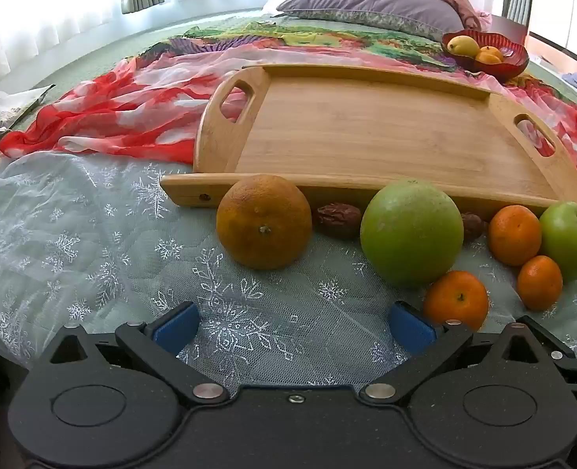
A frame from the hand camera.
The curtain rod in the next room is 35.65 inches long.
Does the big green fruit @ (412, 233) appear deeper in the image than the empty wooden tray @ (368, 124)? Yes or no?
No
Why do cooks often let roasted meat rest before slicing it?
Resting helps the meat keep more of its juices when it is cut.
Find the distance between the big green fruit @ (412, 233) and the red-white scarf @ (113, 113). I need it in centimeters. Just the number.
34.4
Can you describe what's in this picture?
A black gripper with blue pads reaches toward assorted fruit lying in front of a wooden tray on a bed, with a red bowl of yellow fruit behind.
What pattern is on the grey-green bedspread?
White snowflakes
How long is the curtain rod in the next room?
35.65 inches
How much more remote from the camera is the red bowl @ (510, 61) than the point at (100, 303) (centimeters)? Just the number.
27.4
What distance is the red-white scarf @ (113, 113) from the camera at (centimeters)? Just the number.
28.6
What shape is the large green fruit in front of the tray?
Round
